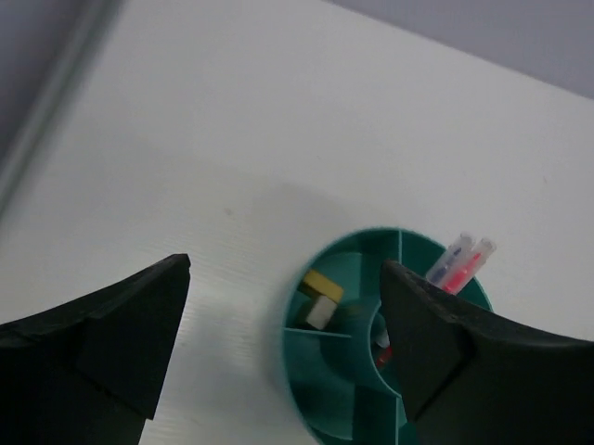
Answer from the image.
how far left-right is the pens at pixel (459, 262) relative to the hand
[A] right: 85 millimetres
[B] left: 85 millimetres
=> A
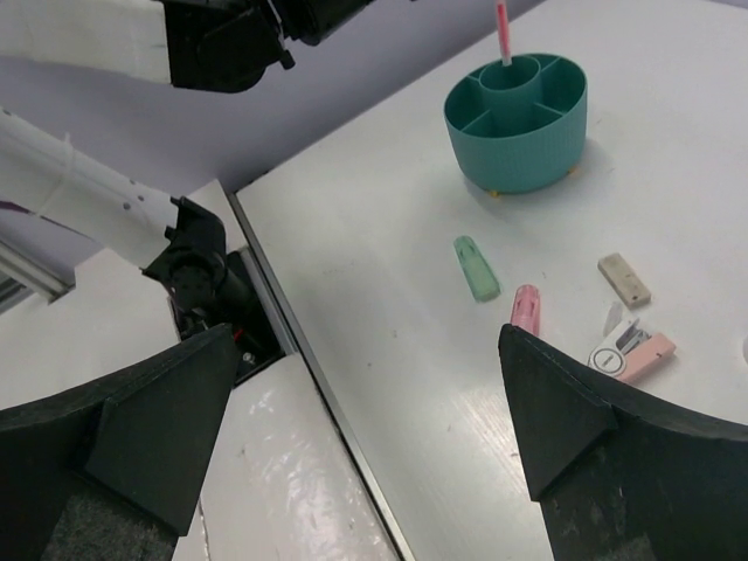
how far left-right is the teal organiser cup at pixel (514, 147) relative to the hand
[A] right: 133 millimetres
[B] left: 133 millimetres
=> A
